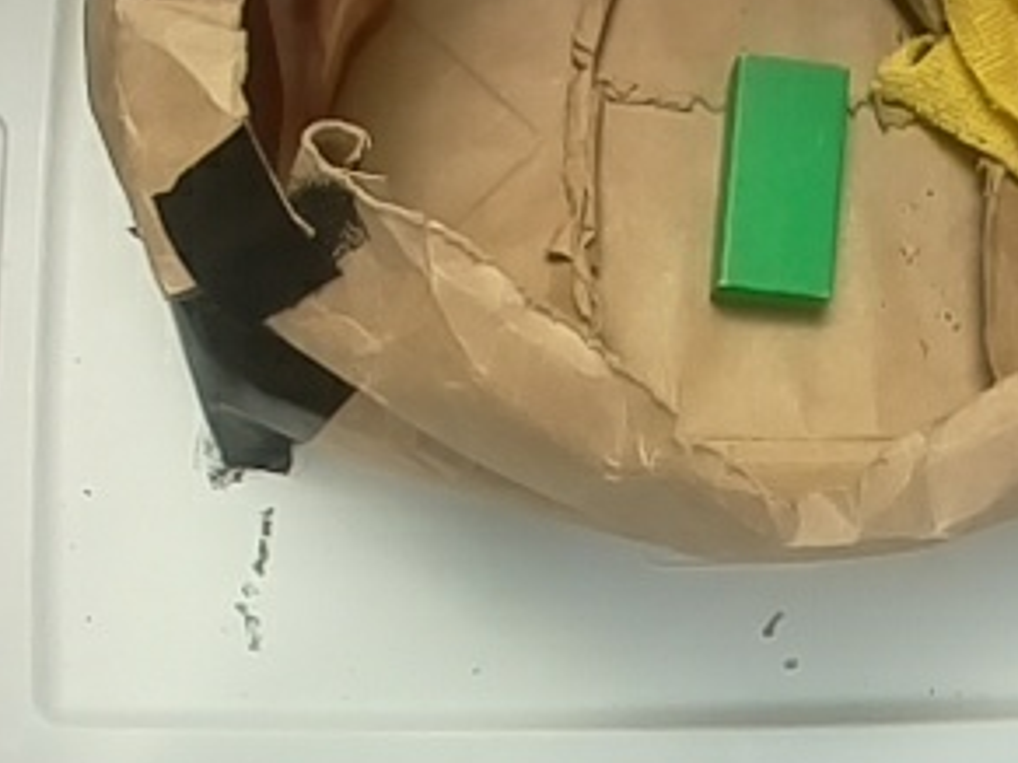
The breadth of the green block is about 1.2 inches.
